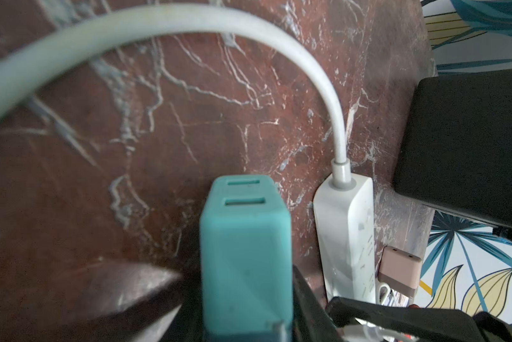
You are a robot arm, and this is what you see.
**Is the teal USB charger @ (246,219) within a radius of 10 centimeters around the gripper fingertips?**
yes

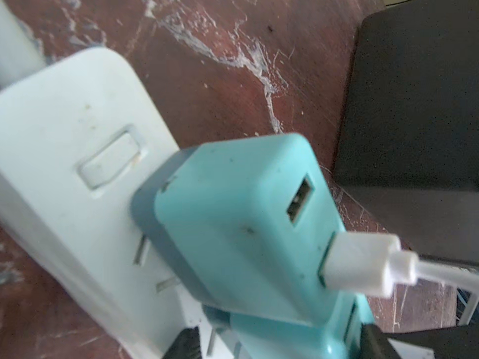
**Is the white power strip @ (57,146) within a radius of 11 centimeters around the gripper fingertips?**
yes

